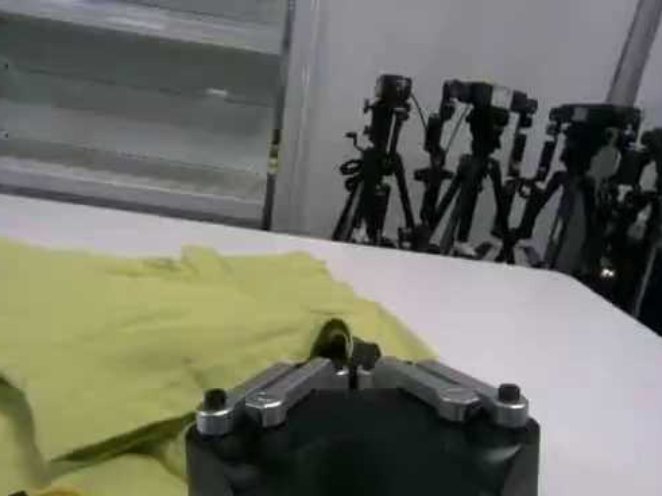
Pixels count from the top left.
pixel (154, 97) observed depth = 133 cm.
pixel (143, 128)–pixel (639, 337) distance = 134 cm.
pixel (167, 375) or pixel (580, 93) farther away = Pixel (580, 93).
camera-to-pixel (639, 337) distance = 44 cm.
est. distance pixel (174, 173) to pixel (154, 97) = 27 cm.
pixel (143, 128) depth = 135 cm.
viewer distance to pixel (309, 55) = 142 cm.
